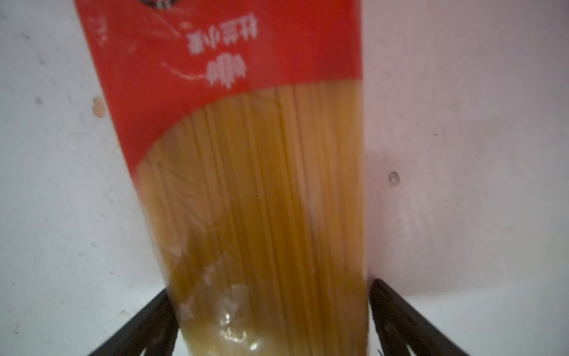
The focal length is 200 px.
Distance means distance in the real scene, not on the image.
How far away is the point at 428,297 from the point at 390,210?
0.156ft

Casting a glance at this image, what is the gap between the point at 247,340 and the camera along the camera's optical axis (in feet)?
0.237

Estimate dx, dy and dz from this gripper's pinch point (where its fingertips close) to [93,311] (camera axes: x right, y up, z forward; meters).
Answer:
(-0.099, -0.020, 0.016)

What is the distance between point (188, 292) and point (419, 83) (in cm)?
10.9

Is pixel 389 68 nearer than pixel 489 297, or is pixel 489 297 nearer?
pixel 389 68

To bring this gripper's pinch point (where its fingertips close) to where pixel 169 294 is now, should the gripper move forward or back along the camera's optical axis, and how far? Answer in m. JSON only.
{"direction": "back", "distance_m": 0.020}

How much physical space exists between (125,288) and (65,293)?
0.035m

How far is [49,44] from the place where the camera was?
77mm

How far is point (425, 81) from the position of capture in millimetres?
73

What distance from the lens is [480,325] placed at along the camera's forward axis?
0.319ft

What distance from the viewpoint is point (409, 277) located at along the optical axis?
9.3 centimetres

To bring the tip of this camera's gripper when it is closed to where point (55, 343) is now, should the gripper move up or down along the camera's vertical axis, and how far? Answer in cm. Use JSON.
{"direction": "down", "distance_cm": 4.3}

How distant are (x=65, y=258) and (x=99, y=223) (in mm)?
31

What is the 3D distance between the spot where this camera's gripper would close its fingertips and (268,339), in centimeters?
2.3

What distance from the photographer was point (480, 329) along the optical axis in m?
0.098

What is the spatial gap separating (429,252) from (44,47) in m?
0.179

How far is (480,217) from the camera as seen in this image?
0.084 m

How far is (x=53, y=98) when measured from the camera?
0.082m

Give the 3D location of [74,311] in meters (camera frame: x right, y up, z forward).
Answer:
(-0.111, -0.071, 0.111)

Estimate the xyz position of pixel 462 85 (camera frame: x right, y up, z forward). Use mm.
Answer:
(69, 31, 72)

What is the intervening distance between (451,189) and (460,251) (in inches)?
1.13

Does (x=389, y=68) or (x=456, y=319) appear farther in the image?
(x=456, y=319)

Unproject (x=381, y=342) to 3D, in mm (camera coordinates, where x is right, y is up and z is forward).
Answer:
(47, -67, 86)

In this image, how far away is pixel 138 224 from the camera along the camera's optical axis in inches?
3.74
